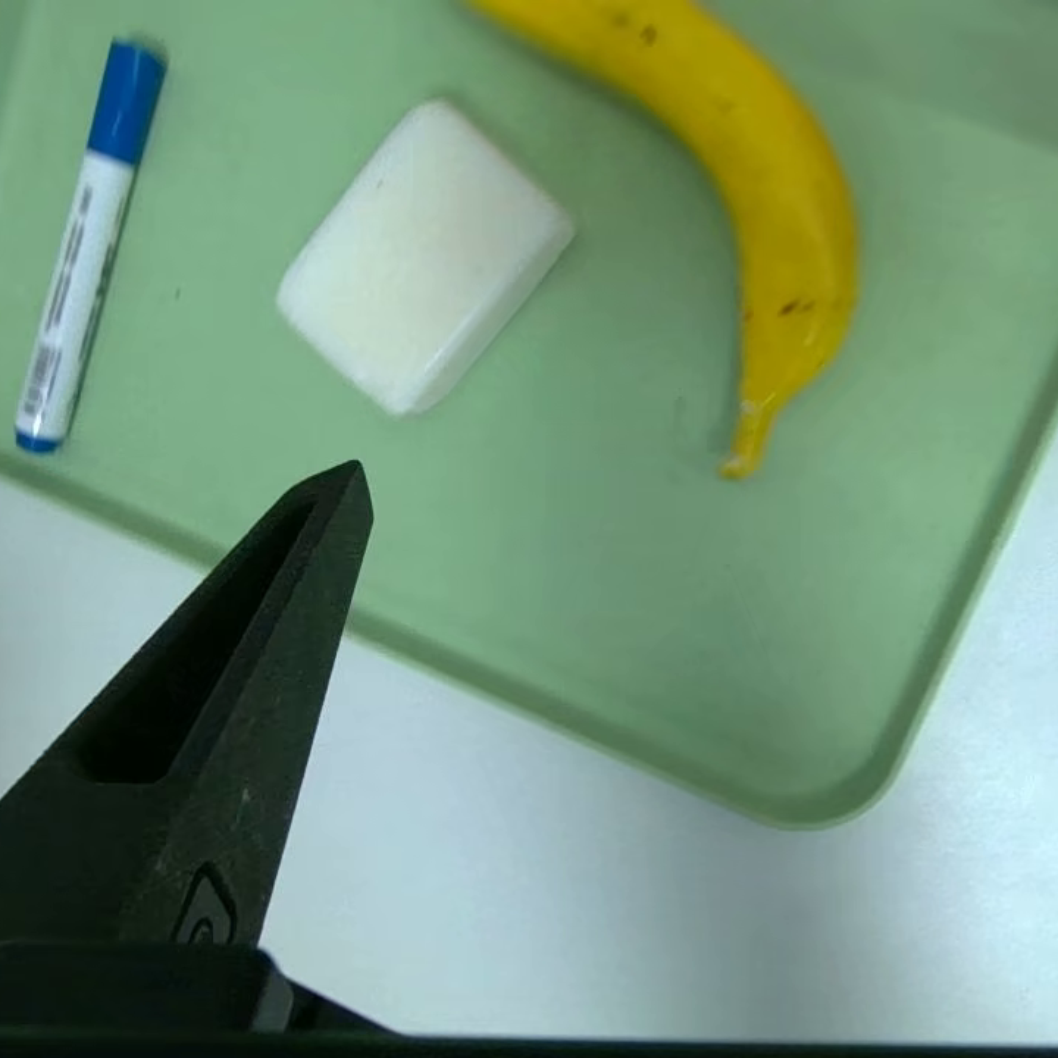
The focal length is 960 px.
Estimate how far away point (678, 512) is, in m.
0.313
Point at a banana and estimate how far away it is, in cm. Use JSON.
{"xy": [653, 46], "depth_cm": 26.2}
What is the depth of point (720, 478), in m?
0.309
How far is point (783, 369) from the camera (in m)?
0.277
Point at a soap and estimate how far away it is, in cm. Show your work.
Location: (423, 262)
Edges: (333, 368), (506, 157)
Size in the image = sqrt((506 - 333)**2 + (368 - 157)**2) = 273 px
Physical size ~ 8.4 cm
Depth = focal length * physical size / size in the image = 960 * 8.4 / 273 = 29.5 cm
